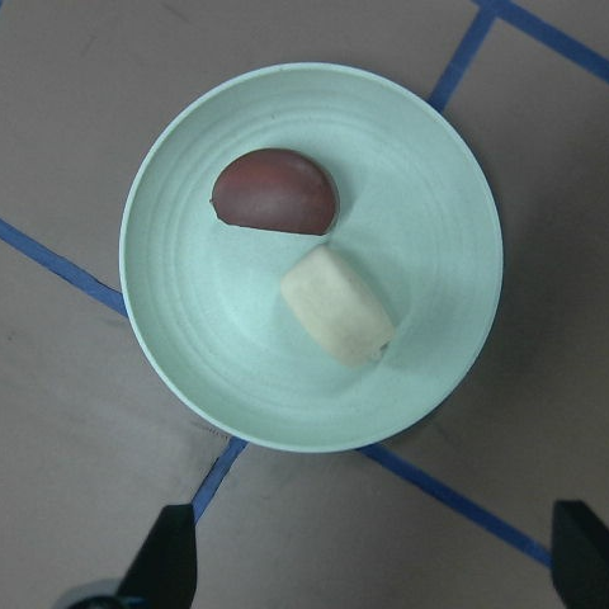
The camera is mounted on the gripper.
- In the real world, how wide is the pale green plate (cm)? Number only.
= 19.8
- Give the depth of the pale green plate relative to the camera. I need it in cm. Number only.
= 33.3
